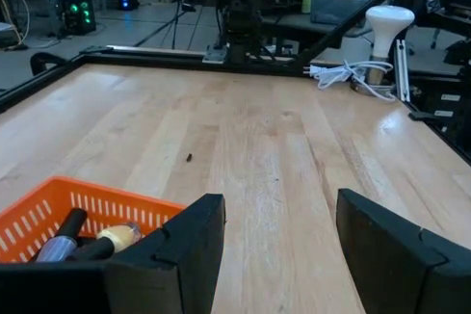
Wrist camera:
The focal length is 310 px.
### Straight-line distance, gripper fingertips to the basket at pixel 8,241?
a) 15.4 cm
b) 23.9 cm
b

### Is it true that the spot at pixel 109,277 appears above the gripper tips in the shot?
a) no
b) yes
a

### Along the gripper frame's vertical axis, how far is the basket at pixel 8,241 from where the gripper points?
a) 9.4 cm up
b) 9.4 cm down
b

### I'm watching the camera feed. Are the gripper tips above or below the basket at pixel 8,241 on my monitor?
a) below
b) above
b

